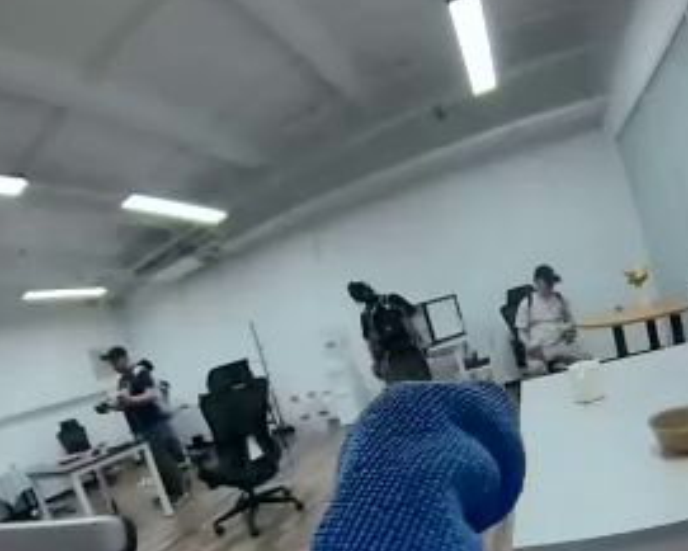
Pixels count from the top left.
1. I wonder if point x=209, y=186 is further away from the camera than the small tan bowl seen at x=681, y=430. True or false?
True.
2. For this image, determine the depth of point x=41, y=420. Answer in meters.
Somewhere near 4.888 meters.
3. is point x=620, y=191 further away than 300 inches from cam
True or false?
False.
